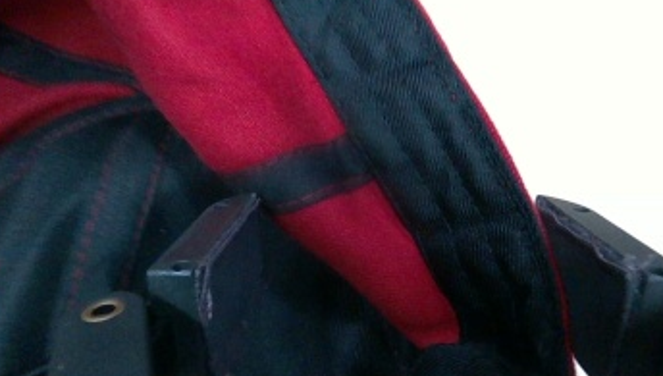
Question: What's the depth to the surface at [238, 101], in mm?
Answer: 84 mm

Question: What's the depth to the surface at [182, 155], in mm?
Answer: 134 mm

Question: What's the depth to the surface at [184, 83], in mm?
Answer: 83 mm

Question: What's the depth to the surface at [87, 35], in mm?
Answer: 149 mm

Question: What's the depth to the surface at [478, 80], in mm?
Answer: 170 mm

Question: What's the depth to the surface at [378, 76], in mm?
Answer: 76 mm

